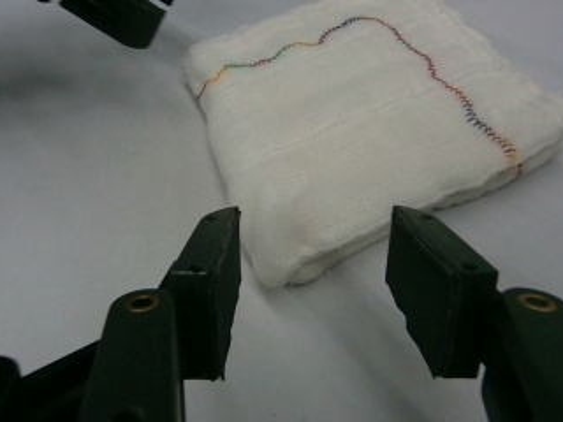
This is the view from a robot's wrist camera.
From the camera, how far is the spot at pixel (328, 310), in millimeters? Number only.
134
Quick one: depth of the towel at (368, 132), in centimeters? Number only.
15
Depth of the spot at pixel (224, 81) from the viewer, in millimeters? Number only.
185
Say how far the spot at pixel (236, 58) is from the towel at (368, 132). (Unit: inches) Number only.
3
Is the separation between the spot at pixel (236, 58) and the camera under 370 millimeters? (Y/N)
Y.
